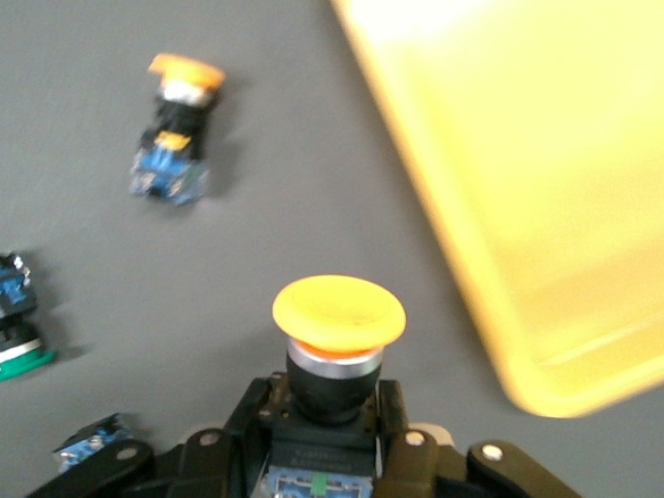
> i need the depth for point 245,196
~287 millimeters
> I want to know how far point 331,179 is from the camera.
~283 millimeters
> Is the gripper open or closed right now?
It is closed around the part it is holding.
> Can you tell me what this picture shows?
A black gripper holds a yellow-capped push button above a grey surface, with other button parts lying around and a yellow tray on the right.
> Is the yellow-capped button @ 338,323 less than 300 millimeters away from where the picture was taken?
yes
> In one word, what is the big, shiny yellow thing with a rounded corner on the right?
Tray
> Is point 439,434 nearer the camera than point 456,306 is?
yes
